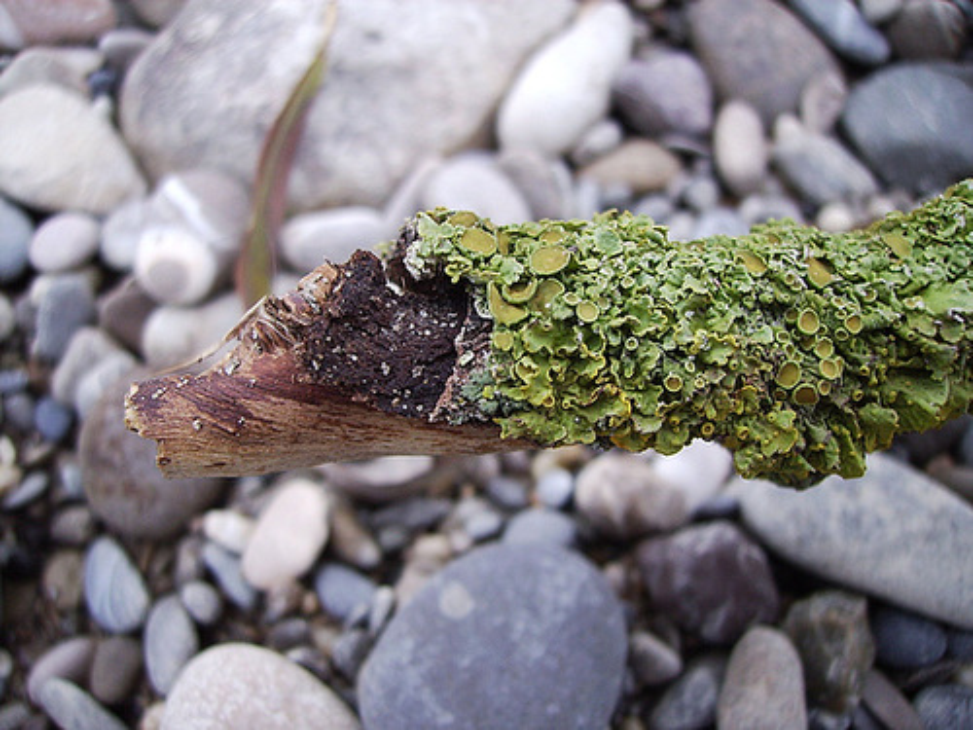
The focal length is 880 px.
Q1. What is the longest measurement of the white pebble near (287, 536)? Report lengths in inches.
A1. Estimated 0.7 inches.

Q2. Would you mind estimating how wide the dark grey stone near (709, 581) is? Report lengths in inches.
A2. Somewhere near 0.9 inches.

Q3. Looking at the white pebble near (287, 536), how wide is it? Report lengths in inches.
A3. 0.4 inches, roughly.

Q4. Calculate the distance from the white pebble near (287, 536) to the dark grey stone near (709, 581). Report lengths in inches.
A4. Close to 2.6 inches.

